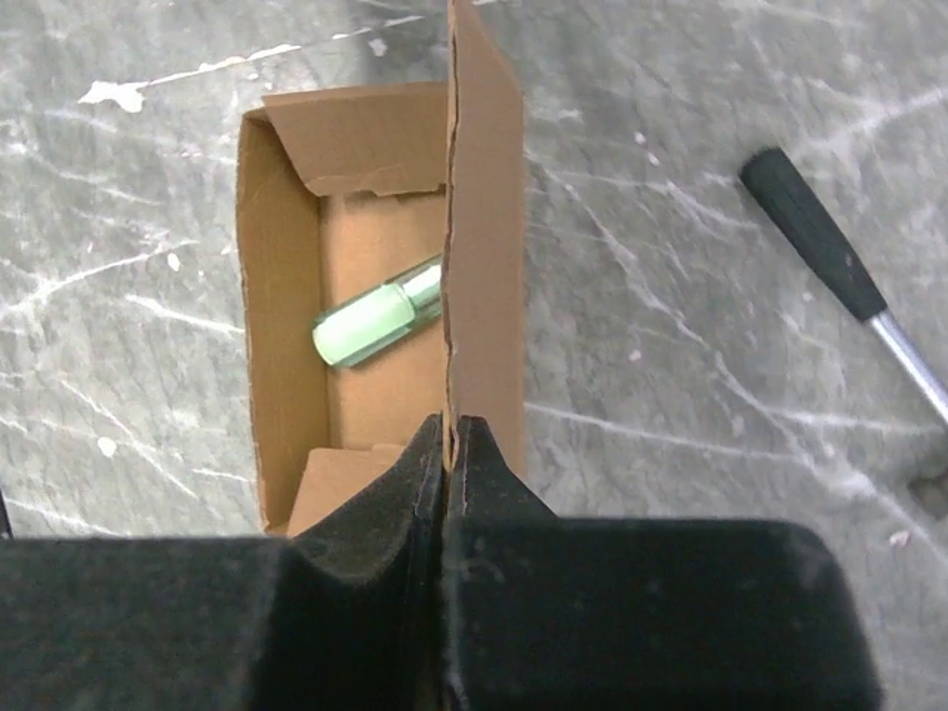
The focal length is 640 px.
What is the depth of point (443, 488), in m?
0.101
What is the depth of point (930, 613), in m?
0.283
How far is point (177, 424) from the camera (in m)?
0.327
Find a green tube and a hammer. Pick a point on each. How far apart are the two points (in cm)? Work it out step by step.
Green tube: pixel (378, 319), depth ≈ 28.1 cm
Hammer: pixel (902, 356), depth ≈ 26.0 cm
Offset in the image plane ≈ 21.8 cm
Depth offset = 28.1 - 26.0 = 2.1 cm
Distance = √(offset in the image plane² + depth offset²) = √(21.8² + 2.1²) = 21.9 cm
